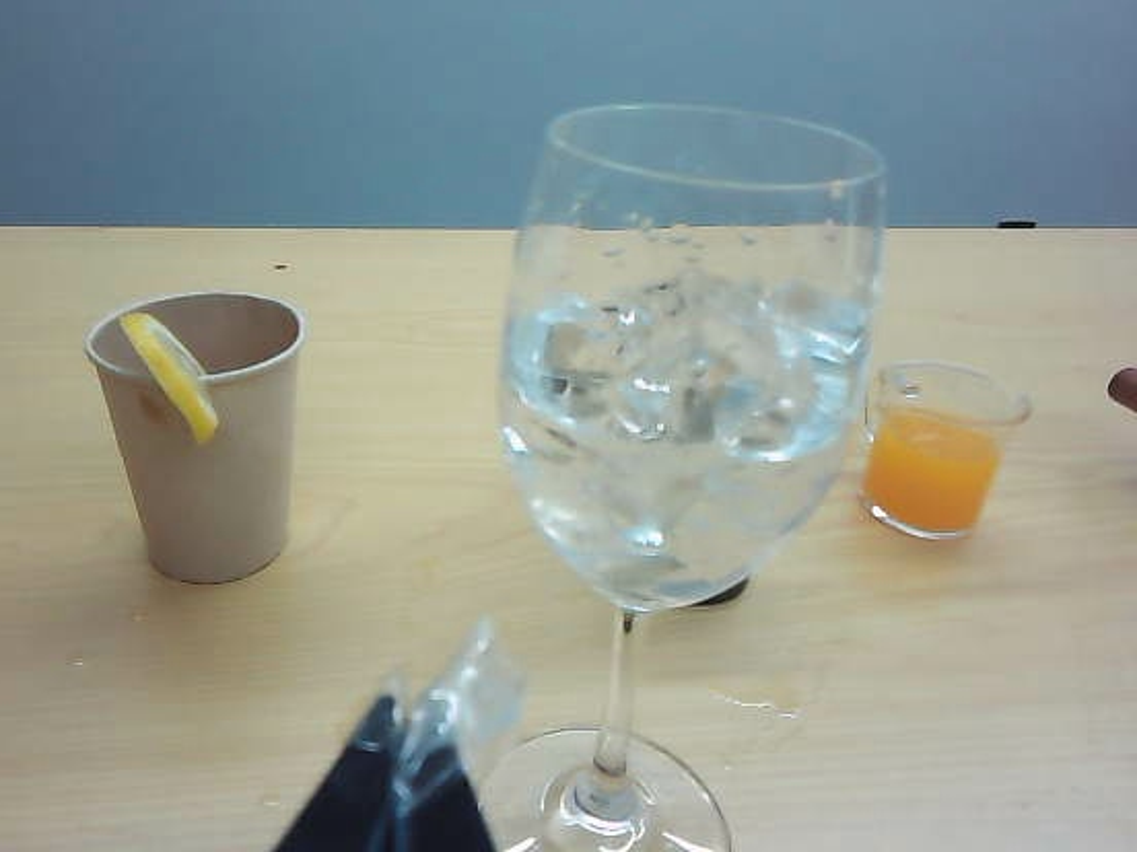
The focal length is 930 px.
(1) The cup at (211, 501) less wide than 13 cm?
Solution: Yes.
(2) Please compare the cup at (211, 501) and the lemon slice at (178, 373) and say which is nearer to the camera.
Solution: lemon slice
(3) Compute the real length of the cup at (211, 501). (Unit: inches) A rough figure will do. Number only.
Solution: 4
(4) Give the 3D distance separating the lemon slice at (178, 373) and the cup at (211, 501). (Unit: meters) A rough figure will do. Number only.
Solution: 0.07
